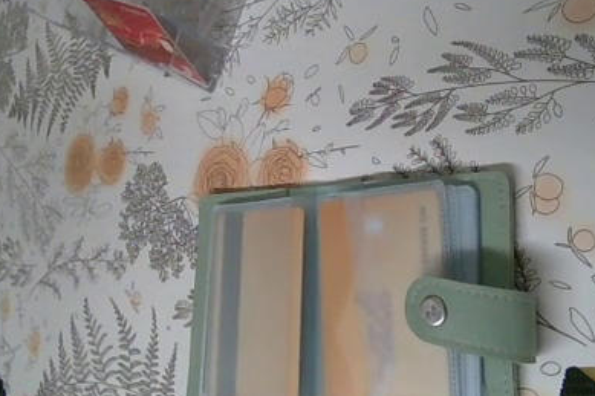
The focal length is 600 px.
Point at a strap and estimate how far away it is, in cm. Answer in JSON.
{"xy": [477, 318], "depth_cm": 18.3}
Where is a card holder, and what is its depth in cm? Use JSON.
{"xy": [321, 341], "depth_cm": 23.4}
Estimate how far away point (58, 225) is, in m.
0.416
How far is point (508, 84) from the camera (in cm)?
20.9
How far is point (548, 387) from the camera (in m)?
0.186
